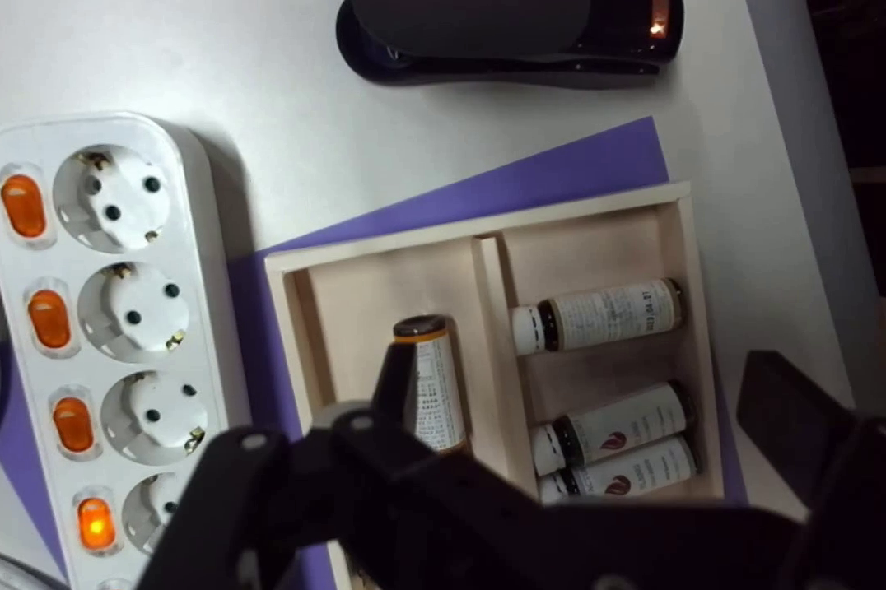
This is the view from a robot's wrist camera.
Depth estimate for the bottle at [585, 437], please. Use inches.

Depth: 10.9 inches.

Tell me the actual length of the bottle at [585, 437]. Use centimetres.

It comes to about 7.7 centimetres.

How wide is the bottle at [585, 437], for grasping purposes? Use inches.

0.8 inches wide.

